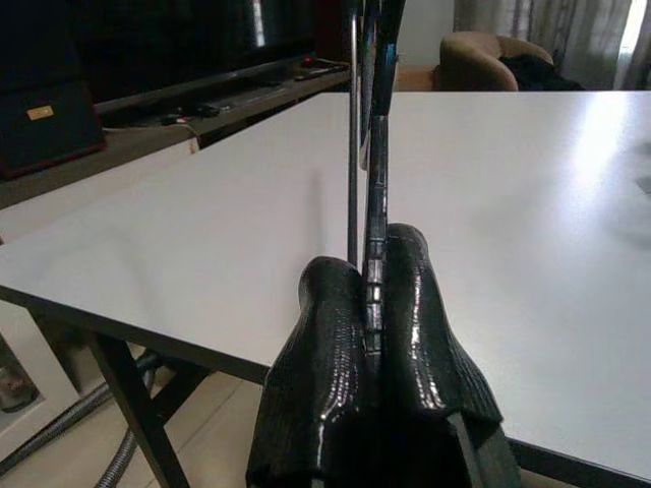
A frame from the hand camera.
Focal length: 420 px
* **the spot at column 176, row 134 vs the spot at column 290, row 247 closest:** spot at column 290, row 247
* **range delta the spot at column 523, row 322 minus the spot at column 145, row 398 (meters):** -0.24
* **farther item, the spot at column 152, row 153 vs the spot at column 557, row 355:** spot at column 152, row 153
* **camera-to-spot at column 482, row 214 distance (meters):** 0.35
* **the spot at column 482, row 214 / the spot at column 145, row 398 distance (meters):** 0.41
